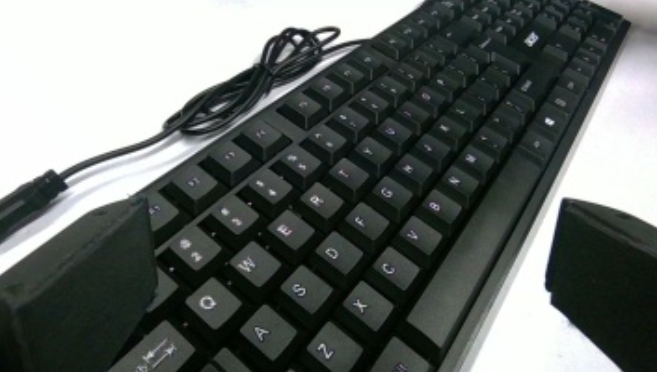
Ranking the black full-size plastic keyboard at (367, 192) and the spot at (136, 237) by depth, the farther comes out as the black full-size plastic keyboard at (367, 192).
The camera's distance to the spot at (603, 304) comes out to 3 inches.
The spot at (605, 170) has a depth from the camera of 9 inches.
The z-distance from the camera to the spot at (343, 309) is 5 inches.
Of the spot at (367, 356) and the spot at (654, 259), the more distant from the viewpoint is the spot at (367, 356).
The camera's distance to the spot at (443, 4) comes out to 11 inches.
